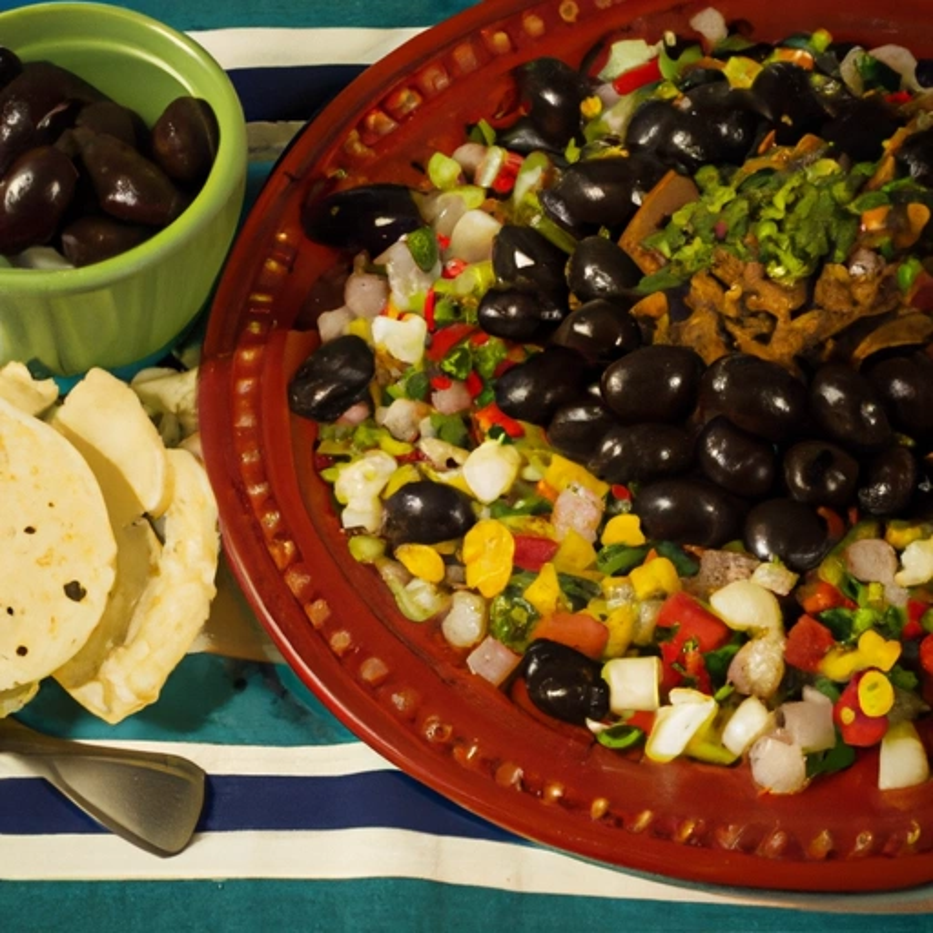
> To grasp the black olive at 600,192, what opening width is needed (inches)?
It's about 0.6 inches across.
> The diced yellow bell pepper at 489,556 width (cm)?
I'd estimate 1.0 centimetres.
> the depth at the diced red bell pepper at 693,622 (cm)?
It's 37.6 centimetres away.
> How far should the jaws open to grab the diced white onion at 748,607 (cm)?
It measures about 1.0 centimetres.
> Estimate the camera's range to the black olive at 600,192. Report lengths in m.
0.400 metres from the camera.
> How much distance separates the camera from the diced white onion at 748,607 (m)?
The diced white onion at 748,607 sits about 0.373 metres away.
